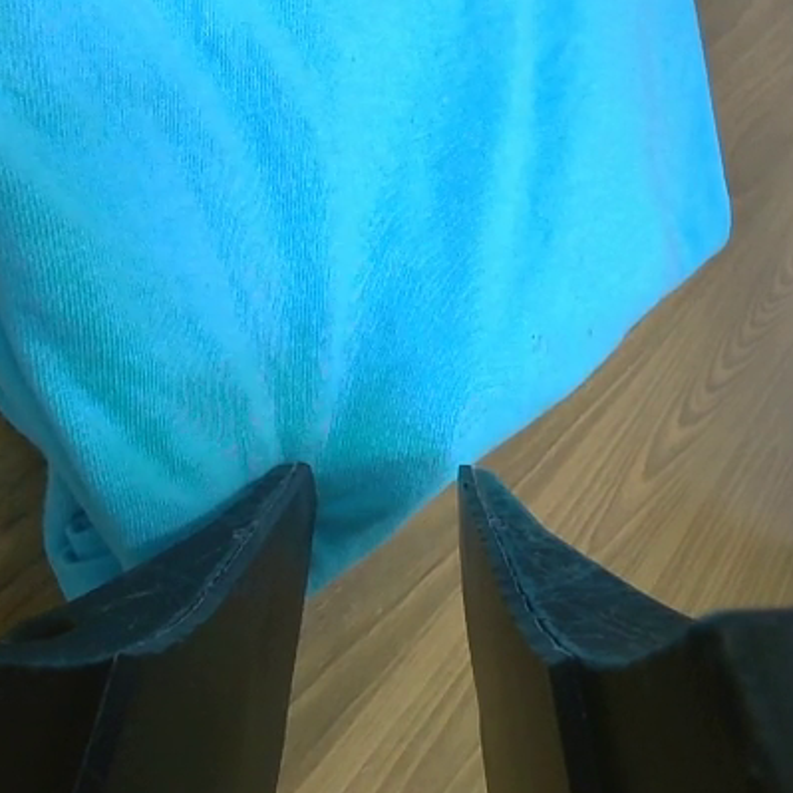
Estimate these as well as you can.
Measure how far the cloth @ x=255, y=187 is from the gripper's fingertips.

59 millimeters

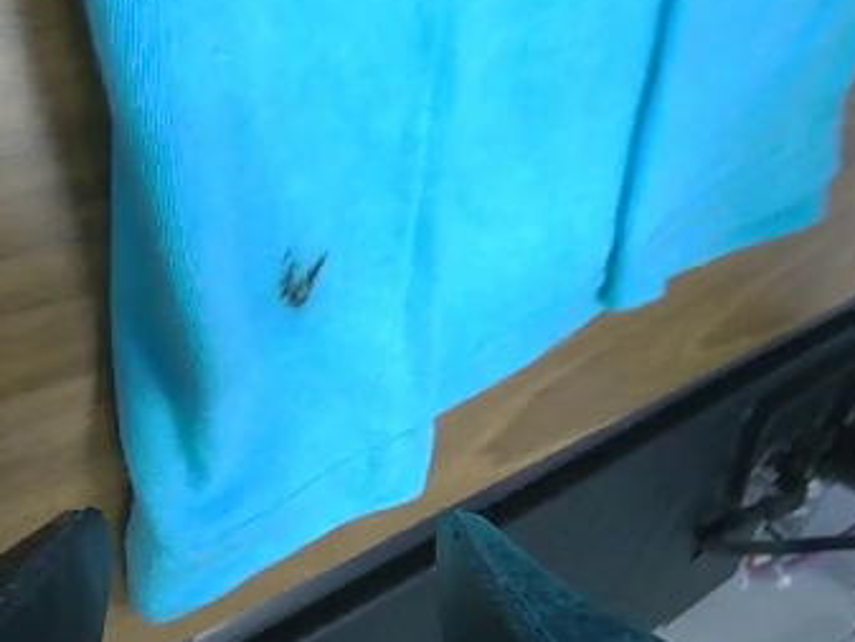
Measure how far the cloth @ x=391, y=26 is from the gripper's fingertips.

86 millimeters

